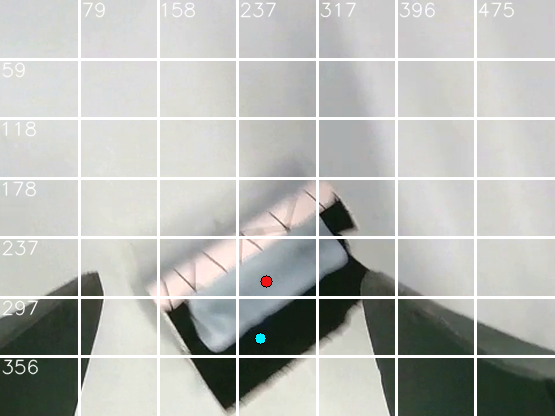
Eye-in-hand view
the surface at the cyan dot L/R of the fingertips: right
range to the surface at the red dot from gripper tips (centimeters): 21
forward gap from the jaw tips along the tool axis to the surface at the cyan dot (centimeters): 7
